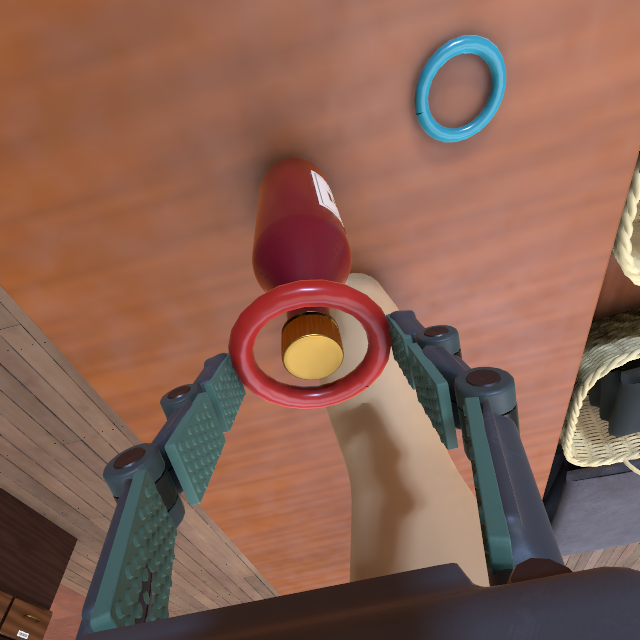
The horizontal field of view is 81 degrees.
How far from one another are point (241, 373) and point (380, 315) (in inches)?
2.83

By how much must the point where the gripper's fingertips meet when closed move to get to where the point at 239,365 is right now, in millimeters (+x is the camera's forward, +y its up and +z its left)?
(8, 2, 35)

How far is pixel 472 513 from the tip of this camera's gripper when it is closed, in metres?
0.131

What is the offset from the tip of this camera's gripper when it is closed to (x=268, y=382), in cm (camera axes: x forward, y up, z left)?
(2.2, -0.9, 2.3)

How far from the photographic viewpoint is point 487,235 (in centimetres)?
41.7

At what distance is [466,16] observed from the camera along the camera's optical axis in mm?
298

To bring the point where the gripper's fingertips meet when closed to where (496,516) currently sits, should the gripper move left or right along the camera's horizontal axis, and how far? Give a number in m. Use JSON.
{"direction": "right", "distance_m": 0.034}

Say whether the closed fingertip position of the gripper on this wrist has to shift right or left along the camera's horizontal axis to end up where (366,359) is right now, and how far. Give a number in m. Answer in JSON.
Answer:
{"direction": "right", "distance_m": 0.026}

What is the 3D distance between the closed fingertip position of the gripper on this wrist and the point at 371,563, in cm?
11.9

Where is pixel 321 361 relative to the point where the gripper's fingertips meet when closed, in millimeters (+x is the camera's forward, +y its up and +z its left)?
(11, 3, -4)

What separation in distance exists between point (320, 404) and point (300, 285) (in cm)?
7.3

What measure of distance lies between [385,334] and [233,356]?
0.235ft

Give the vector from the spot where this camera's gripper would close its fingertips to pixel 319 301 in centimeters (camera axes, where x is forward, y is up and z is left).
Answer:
(-1.0, 3.1, -0.3)

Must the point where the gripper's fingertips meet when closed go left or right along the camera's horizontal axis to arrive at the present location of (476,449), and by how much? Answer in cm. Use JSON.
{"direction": "right", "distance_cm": 3.7}

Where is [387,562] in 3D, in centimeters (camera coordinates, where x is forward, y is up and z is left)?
(19.5, -12.7, -3.5)

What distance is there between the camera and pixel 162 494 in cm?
11.2

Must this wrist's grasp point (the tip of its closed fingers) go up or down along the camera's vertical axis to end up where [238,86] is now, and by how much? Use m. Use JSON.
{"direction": "up", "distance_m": 0.218}

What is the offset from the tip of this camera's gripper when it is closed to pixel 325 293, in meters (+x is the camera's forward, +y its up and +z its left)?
(-0.011, 0.034, -0.005)

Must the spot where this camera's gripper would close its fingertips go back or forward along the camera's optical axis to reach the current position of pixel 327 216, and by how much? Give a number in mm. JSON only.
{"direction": "forward", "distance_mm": 76}

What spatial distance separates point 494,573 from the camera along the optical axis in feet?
0.211
